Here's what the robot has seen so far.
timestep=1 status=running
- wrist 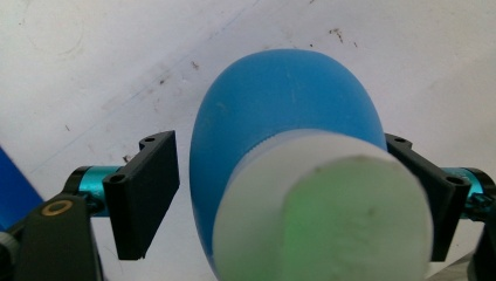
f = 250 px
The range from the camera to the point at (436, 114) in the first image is 0.224 m.
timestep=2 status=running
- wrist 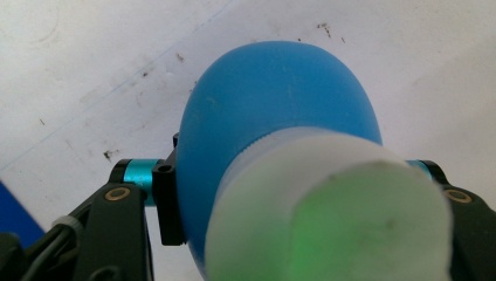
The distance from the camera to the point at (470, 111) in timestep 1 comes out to 0.224 m.
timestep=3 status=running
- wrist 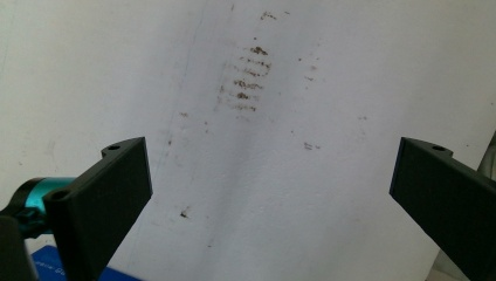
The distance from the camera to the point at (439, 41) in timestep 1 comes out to 0.216 m.
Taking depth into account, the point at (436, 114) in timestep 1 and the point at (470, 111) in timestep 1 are 0.029 m apart.
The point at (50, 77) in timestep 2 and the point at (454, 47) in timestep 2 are 0.344 m apart.
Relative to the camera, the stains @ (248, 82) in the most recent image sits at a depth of 0.246 m.
